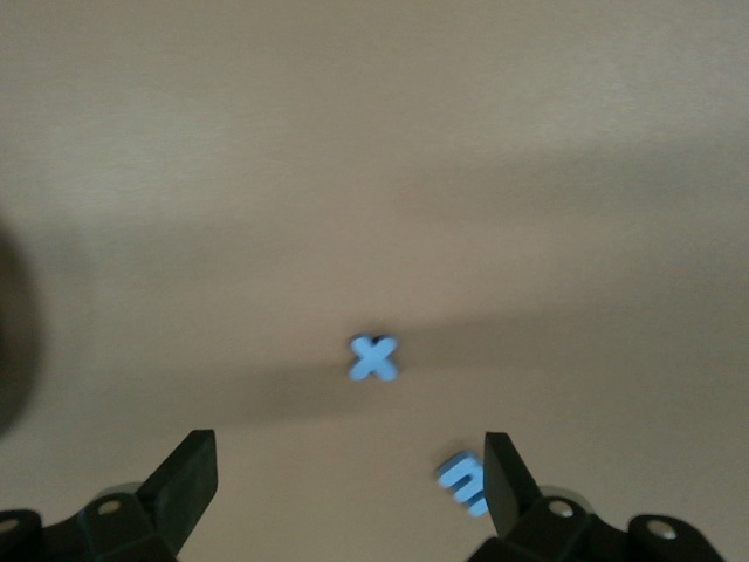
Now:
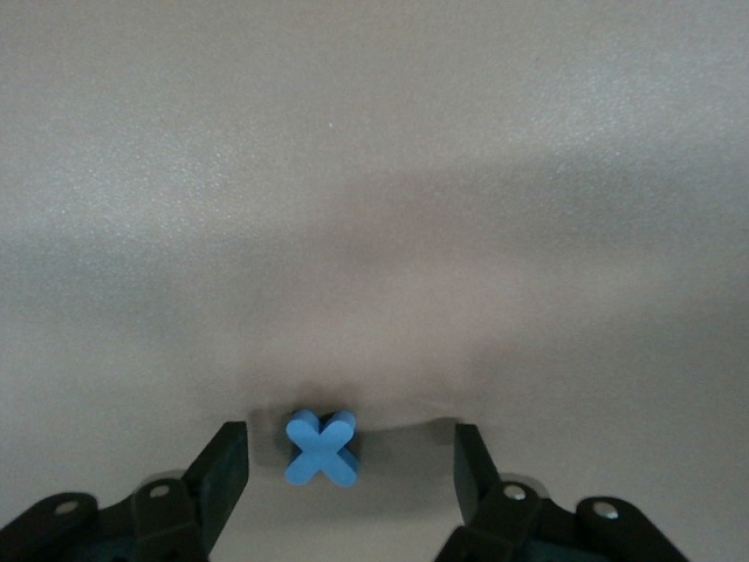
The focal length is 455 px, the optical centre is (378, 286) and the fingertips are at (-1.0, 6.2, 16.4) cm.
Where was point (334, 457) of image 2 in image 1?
[381, 362]
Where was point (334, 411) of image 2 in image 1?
[380, 334]
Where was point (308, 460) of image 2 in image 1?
[364, 364]
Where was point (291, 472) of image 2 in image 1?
[353, 372]
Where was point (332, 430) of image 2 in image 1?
[381, 345]
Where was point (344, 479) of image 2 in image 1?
[388, 376]
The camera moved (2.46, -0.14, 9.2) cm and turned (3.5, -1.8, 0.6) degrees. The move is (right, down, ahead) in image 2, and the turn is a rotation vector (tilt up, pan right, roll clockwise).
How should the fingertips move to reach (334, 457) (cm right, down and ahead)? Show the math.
Match in image 1: (381, 362)
Lens distortion: small
Without the rotation = (381, 362) rotated by (-3.5, 1.8, -0.6) degrees = (396, 391)
Disparity in y = 391 - 457 = -66 px
Pixels from centre = 391 - 286 = 105 px
Depth = (focal length · move down - pixels from centre · move ahead) / disparity = (455 · (-0.14) - 105 · 9.2) / (-66) = (-63.7 - 966) / (-66) = -1029.7 / (-66) = 15.6 cm
Right of the camera = (x - centre x) · depth / focal length = (334 - 378) · 15.6 / 455 = -1.5 cm
Down from the camera = (y - centre y) · depth / focal length = (457 - 286) · 15.6 / 455 = 5.9 cm
Offset = (right, down, depth) - fingertips = (-1.5, 5.9, 15.6) - (-1.0, 6.2, 16.4) = (-0.5, -0.3, -0.8) cm
Between the fingers? yes
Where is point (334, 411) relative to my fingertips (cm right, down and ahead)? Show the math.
Match in image 1: (380, 334)
Lens distortion: small
Without the rotation = (380, 334) rotated by (-3.5, 1.8, -0.6) degrees = (395, 362)
Disparity in x = 395 - 334 = 61 px
Pixels from centre = 395 - 378 = 17 px
Depth = (focal length · move right - pixels from centre · move ahead) / disparity = (455 · 2.46 - 17 · 9.2) / 61 = (1119.3 - 156.4) / 61 = 962.9 / 61 = 15.8 cm
Right of the camera = (x - centre x) · depth / focal length = (334 - 378) · 15.8 / 455 = -1.5 cm
Down from the camera = (y - centre y) · depth / focal length = (411 - 286) · 15.8 / 455 = 4.3 cm
Offset = (right, down, depth) - fingertips = (-1.5, 4.3, 15.8) - (-1.0, 6.2, 16.4) = (-0.5, -1.9, -0.6) cm
Between the fingers? no
